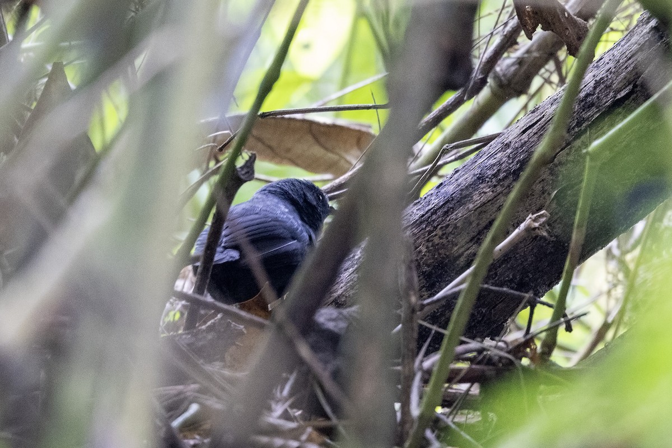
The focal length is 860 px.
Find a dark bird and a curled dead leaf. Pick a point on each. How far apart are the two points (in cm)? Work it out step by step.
Dark bird: pixel (266, 236), depth ≈ 60.5 cm
Curled dead leaf: pixel (303, 141), depth ≈ 64.5 cm
Gap across the image ≈ 7.4 cm
Depth gap = 64.5 - 60.5 = 4.0 cm
Straight-line distance = sqrt(gap across the image^2 + depth gap^2) = sqrt(7.4^2 + 4.0^2) = 8.4 cm
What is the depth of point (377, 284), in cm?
31.5
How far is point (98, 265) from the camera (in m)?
0.33
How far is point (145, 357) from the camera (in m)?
0.31
